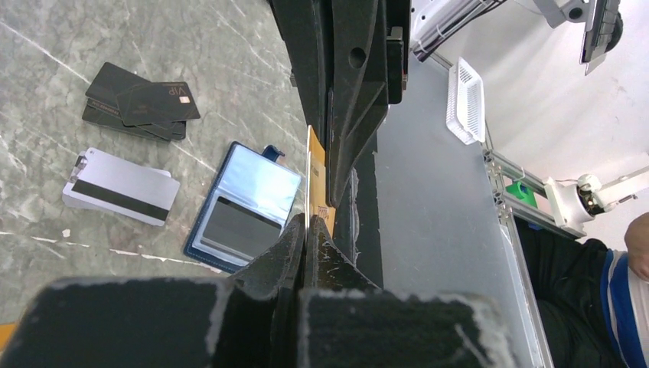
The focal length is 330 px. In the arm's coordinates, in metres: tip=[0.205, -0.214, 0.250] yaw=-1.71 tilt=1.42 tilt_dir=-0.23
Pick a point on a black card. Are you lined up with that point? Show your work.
Black card: at (154, 103)
Where the gripper would land if it went straight down: (187, 302)
Gap right in the image ≈ -0.085 m
Gap up in the image ≈ 0.209 m
Image right, in the arm's axes = (cos(yaw), sin(yaw)) = (cos(-1.71), sin(-1.71)) = (-0.139, -0.990)
Image up, in the arm's axes = (-sin(yaw), cos(yaw)) = (0.990, -0.139)
Move = gap right × image right + gap up × image up = -0.085 × (-0.139, -0.990) + 0.209 × (0.990, -0.139) = (0.219, 0.055) m
Goal = tip + move = (0.205, -0.214) + (0.219, 0.055) = (0.424, -0.159) m
Length of the move = √(0.219² + 0.055²) = 0.226 m
Lined up (within 0.02 m)? 0.226 ≥ 0.02, so no
